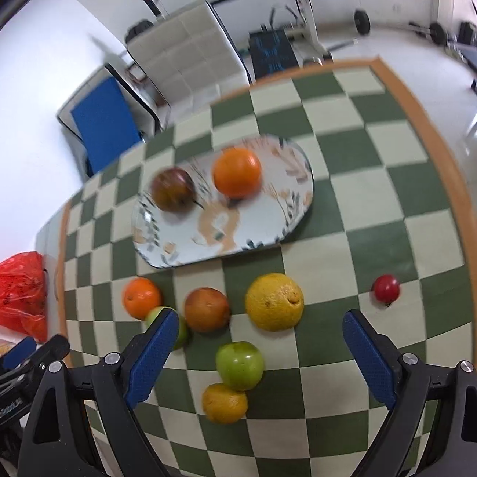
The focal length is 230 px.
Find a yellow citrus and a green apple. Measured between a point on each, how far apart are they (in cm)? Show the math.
Yellow citrus: at (275, 300), depth ≈ 20.9 cm
Green apple: at (240, 363), depth ≈ 21.6 cm
Gap in the image plane ≈ 8.0 cm
Depth gap = 21.6 - 20.9 = 0.7 cm
Distance = √(gap in the image plane² + depth gap²) = √(8.0² + 0.7²) = 8.0 cm
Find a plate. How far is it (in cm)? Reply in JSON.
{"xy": [219, 226], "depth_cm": 30.0}
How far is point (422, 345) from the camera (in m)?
0.20
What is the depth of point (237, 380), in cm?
21.5
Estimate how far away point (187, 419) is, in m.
0.27
